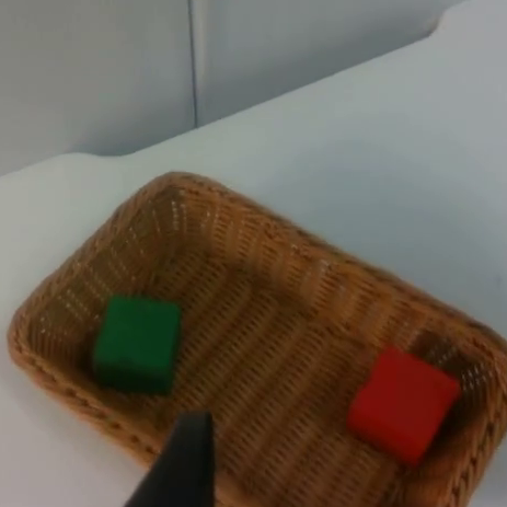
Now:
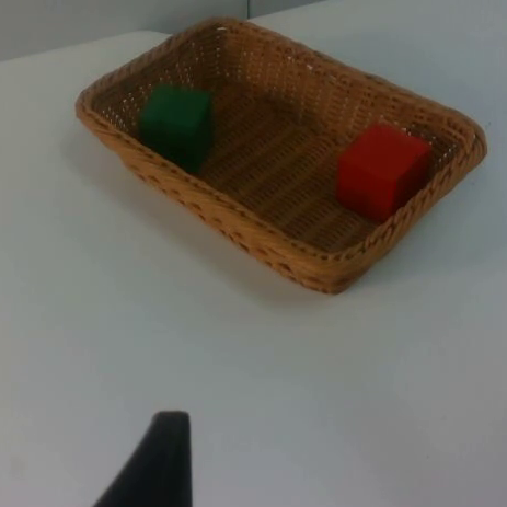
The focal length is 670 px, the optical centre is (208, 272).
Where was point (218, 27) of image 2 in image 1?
[173, 189]
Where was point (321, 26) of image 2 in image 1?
[285, 134]
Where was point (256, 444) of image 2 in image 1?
out of view
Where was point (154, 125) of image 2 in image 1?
[114, 364]
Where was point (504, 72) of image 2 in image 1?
[504, 196]
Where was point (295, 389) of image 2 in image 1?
out of view
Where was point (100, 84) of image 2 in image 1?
[36, 301]
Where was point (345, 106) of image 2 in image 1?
[340, 296]
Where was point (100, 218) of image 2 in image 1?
[54, 471]
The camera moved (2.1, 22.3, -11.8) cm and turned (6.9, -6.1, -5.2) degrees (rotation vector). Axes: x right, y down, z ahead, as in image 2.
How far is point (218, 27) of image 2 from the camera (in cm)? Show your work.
Same point in image 1: (173, 189)
Lens distortion: small
Without the rotation = (173, 189) rotated by (-6.9, 6.1, 5.2) degrees = (248, 270)
Disparity in y = 270 - 27 = 243 px
Pixels from centre = 270 - 272 = -2 px
Depth = (focal length * move down - pixels from centre * move ahead) / disparity = (670 * 22.3 - (-2) * (-11.8)) / 243 = (14941 - 23.6) / 243 = 14917.4 / 243 = 61.4 cm
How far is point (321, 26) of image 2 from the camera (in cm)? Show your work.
Same point in image 1: (285, 134)
Lens distortion: small
Without the rotation = (285, 134) rotated by (-6.9, 6.1, 5.2) degrees = (365, 225)
Disparity in y = 225 - 26 = 199 px
Pixels from centre = 225 - 272 = -47 px
Depth = (focal length * move down - pixels from centre * move ahead) / disparity = (670 * 22.3 - (-47) * (-11.8)) / 199 = (14941 - 554.6) / 199 = 14386.4 / 199 = 72.3 cm
